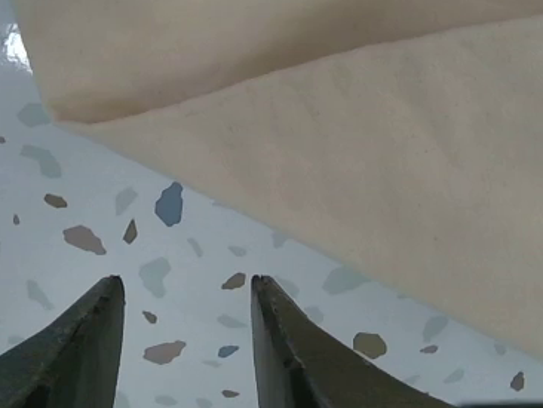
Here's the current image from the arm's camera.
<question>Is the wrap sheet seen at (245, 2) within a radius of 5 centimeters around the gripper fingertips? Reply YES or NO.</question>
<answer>NO</answer>
